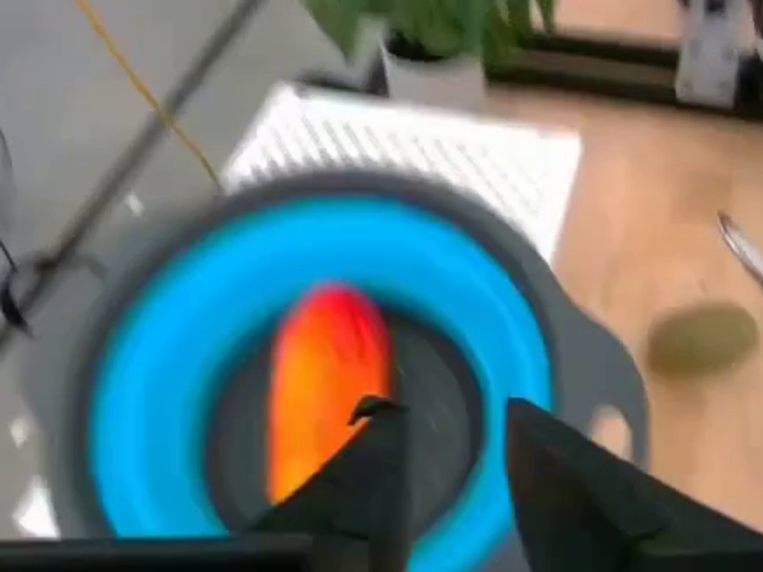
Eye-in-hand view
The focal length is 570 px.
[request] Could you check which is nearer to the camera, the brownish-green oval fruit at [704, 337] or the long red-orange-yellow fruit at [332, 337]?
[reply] The long red-orange-yellow fruit
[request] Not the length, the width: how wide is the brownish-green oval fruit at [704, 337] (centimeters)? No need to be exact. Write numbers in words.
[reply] Five centimetres
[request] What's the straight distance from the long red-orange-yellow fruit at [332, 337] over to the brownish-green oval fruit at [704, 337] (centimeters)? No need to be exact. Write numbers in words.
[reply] Twenty-eight centimetres
